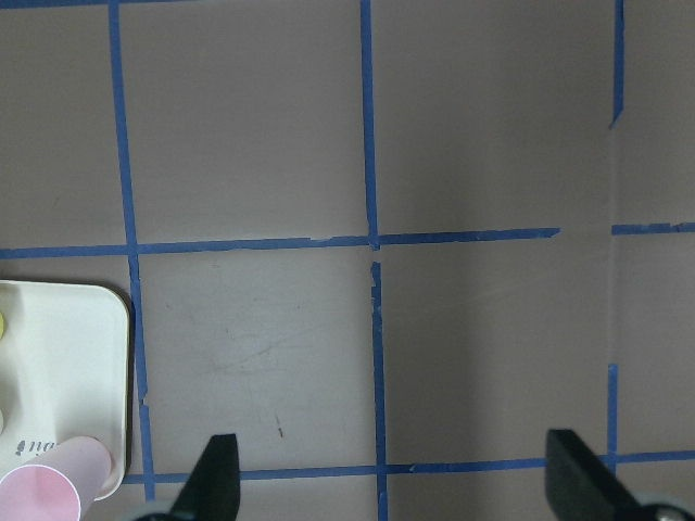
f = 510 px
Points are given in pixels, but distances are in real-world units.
Measure the straight-line distance from the spot at pixel <402, 74> to the spot at pixel <270, 272>. Roughly is fine. Write numbers in words.
Answer: two hundred thirty millimetres
Judge whether the spot at pixel <249, 495> lies more than 220 millimetres away from the camera. (Y/N)
Answer: Y
Can you tell if the spot at pixel <280, 462> is more than 280 millimetres away from the camera? (Y/N)
Answer: Y
Distance from camera to the spot at pixel <301, 130>: does it exceed 800 millimetres? (Y/N)
Answer: N
How far is the spot at pixel <397, 261> from me, looking through this camera? Roughly is fine. Write numbers in words.
Answer: five hundred six millimetres
Please determine how far apart the spot at pixel <166, 408> and the spot at pixel <301, 130> are. Roughly is fine. Write numbers in words.
Answer: three hundred thirteen millimetres
From where this photo was taken, how far away is the spot at pixel <270, 272>? Roughly is fine. Write numbers in words.
Answer: five hundred five millimetres
